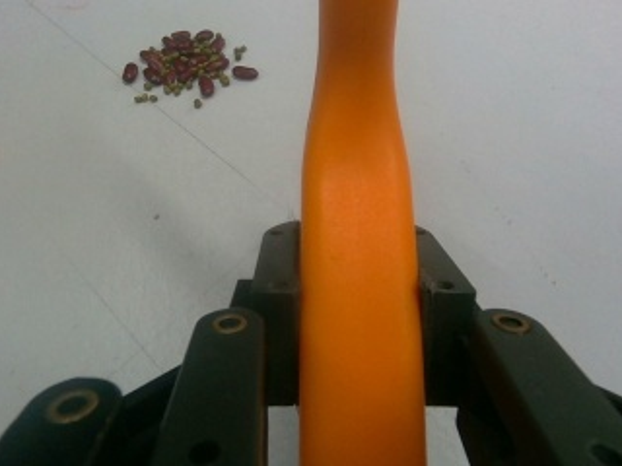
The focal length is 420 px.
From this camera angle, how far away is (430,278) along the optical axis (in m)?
0.080

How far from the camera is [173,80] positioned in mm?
261

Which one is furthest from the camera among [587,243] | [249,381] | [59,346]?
[587,243]

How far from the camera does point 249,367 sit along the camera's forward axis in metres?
0.061

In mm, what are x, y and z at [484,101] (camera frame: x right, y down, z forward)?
(103, -78, 250)

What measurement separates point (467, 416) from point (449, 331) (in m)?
0.015

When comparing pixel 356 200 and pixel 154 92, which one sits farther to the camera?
pixel 154 92

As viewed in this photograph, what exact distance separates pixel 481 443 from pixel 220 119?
0.220 metres

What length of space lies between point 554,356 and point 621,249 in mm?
180

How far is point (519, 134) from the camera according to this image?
23.8cm

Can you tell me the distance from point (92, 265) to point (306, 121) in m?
0.137

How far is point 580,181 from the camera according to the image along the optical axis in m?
0.222

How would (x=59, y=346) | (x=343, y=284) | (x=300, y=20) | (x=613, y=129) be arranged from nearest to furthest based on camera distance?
(x=343, y=284) < (x=59, y=346) < (x=613, y=129) < (x=300, y=20)

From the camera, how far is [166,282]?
197 millimetres

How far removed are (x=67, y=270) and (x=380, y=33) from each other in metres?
0.182

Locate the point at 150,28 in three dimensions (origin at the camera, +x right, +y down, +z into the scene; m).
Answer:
(-0.111, -0.142, 0.290)

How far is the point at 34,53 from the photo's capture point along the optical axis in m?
0.279

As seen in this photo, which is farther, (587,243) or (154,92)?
(154,92)

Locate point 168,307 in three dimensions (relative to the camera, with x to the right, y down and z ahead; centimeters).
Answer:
(-6.5, 3.4, 19.1)

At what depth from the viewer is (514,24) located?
0.287 metres

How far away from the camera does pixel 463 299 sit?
0.076 metres

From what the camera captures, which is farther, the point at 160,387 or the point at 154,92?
the point at 154,92

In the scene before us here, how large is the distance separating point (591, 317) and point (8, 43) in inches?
15.09
